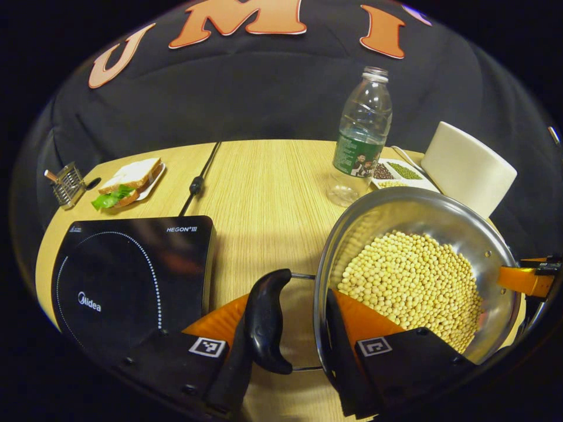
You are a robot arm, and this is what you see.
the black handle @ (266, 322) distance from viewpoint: 3.6 in
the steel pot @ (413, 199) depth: 7.0 in
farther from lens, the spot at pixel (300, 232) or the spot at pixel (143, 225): the spot at pixel (300, 232)
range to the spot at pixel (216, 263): 7.7 in
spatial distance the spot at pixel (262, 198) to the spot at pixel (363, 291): 7.8 in
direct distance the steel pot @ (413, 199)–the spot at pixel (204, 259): 9.0 in
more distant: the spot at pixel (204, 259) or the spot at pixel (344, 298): the spot at pixel (204, 259)
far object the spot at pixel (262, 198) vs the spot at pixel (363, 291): the spot at pixel (262, 198)
